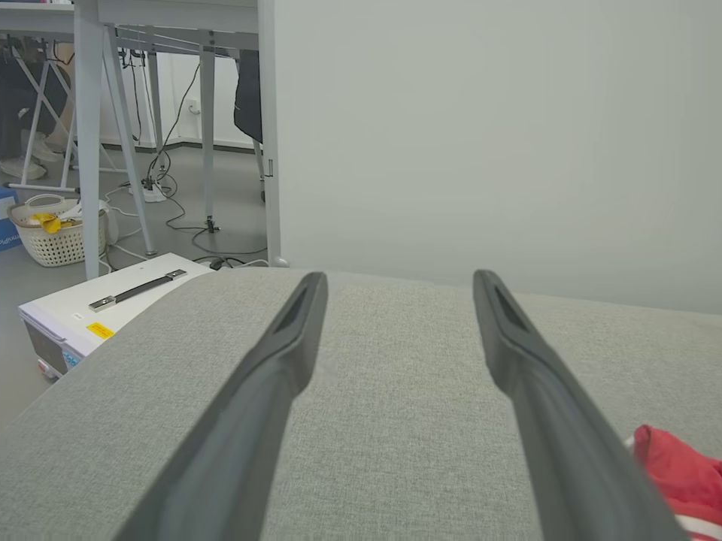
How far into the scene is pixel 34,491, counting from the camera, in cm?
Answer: approx. 22.4 cm
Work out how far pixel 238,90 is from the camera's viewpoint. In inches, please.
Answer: approx. 65.1 in
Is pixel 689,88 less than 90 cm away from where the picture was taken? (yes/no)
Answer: yes
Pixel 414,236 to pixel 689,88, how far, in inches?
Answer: approx. 18.8 in
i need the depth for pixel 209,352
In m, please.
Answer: approx. 0.341 m
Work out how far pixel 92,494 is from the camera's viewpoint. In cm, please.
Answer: approx. 22.3 cm
